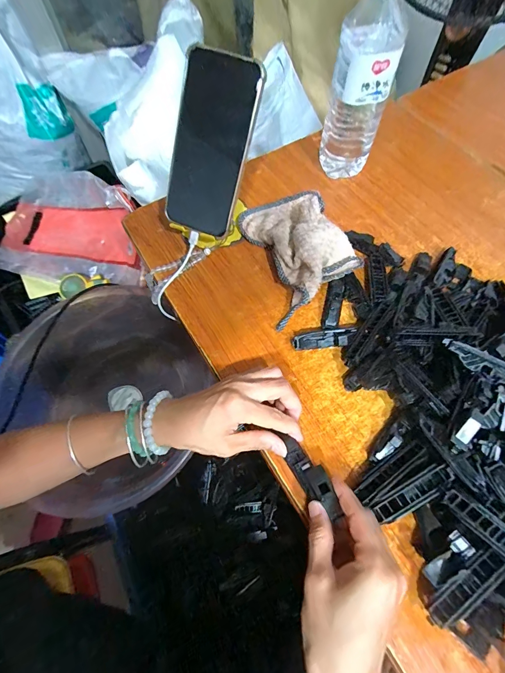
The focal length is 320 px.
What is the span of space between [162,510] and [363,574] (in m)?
0.458

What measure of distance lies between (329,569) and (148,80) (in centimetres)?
88.0

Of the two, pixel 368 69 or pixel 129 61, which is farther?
pixel 129 61

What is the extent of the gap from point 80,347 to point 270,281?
1.417 feet

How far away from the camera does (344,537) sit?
25.6 cm

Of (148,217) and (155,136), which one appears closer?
(148,217)

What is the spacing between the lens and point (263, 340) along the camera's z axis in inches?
14.21

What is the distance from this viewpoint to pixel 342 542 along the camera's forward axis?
0.255 m

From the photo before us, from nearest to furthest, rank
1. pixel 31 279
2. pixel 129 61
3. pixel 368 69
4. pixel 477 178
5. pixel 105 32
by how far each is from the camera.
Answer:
pixel 368 69 < pixel 477 178 < pixel 31 279 < pixel 129 61 < pixel 105 32

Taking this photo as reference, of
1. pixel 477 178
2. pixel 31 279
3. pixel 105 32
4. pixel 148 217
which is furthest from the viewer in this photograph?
pixel 105 32

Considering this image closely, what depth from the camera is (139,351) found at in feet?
2.162

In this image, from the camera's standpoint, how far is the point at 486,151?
0.503 meters

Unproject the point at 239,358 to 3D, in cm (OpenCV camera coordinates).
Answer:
(-1.4, 2.4, 35.2)

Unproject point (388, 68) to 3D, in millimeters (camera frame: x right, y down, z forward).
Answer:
(150, -295, 356)

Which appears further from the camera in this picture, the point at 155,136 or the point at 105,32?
the point at 105,32

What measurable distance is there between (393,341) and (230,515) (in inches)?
17.42

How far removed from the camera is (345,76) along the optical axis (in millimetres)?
369

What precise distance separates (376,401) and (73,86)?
1.036 meters

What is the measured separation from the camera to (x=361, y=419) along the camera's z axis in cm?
32.0

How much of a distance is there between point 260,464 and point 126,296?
0.401m

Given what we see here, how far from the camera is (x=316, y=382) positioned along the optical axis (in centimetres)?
33.8

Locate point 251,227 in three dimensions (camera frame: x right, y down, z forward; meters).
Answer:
(-0.001, -0.143, 0.425)

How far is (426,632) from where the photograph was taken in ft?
0.808
